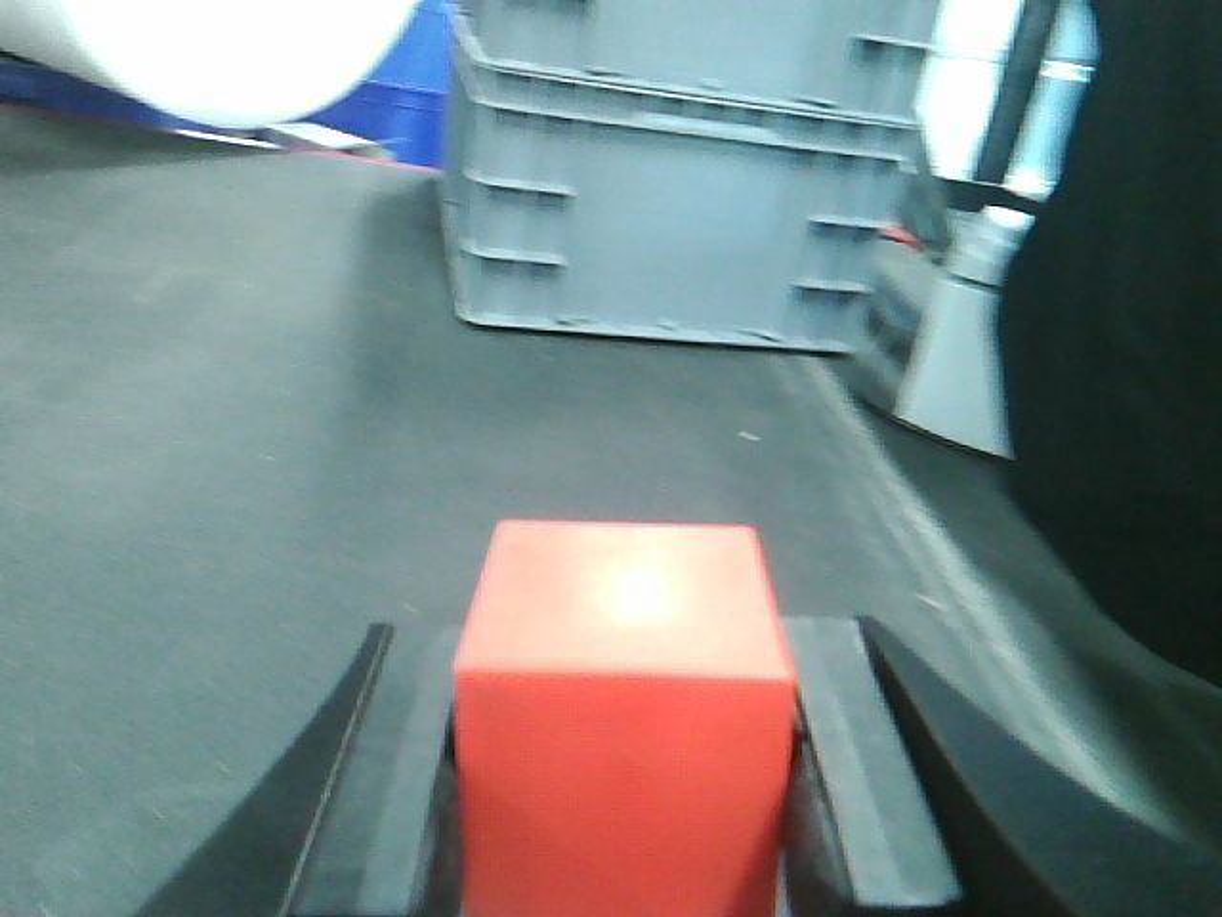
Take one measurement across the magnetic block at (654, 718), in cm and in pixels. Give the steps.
Physical span ≈ 3.3 cm
Edge pixels: (453, 718), (797, 718)
Span in the image = 797 − 453 = 344 px
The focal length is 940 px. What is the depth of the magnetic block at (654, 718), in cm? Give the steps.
Depth = focal length × physical span / span in the image = 940 × 3.3 / 344 = 9.0 cm
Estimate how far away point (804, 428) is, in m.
0.799
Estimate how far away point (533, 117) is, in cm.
82.0
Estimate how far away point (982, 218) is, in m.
0.715
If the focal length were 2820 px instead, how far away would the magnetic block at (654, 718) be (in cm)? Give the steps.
Depth = focal length × physical span / span in the image = 2820 × 3.3 / 344 = 27.1 cm
